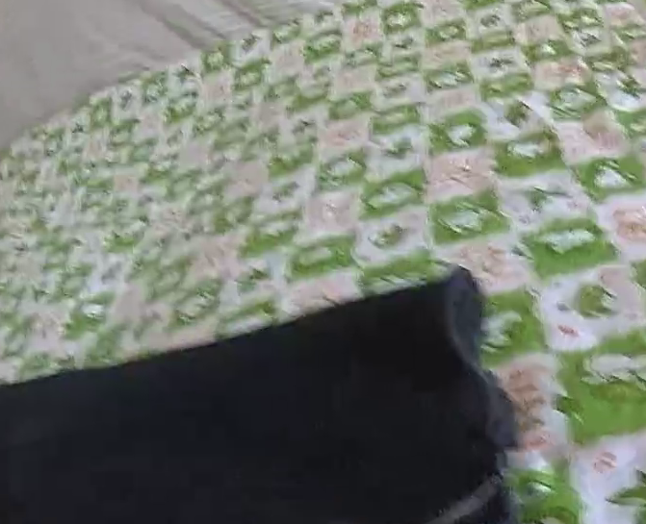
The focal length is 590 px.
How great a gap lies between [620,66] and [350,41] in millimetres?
273

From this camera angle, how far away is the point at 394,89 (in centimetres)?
46.6

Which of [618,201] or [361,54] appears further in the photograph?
[361,54]

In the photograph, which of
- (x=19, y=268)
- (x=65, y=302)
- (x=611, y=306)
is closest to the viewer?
(x=611, y=306)

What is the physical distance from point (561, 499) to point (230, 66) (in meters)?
0.572

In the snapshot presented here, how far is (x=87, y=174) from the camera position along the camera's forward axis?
0.633m

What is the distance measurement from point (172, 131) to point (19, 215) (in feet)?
0.718

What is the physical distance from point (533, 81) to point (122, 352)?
13.08 inches

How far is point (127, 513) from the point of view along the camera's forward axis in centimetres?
21.9

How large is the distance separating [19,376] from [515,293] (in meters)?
0.360

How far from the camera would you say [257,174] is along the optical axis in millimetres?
459

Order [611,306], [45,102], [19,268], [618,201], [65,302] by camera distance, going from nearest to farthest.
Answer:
[611,306] < [618,201] < [65,302] < [19,268] < [45,102]

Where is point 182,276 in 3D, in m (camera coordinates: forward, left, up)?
(0.393, 0.094, -0.007)

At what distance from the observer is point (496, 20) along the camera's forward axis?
1.658ft

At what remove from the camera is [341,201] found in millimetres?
373

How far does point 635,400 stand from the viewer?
0.173m

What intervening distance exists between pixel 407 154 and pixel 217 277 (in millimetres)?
144

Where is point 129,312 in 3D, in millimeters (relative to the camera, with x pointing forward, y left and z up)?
(396, 134, -29)

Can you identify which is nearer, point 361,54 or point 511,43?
point 511,43

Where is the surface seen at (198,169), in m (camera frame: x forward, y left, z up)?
(0.531, 0.114, 0.087)

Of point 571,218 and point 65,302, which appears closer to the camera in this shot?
point 571,218

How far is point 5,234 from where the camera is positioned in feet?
2.080

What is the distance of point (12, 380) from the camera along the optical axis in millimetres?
406
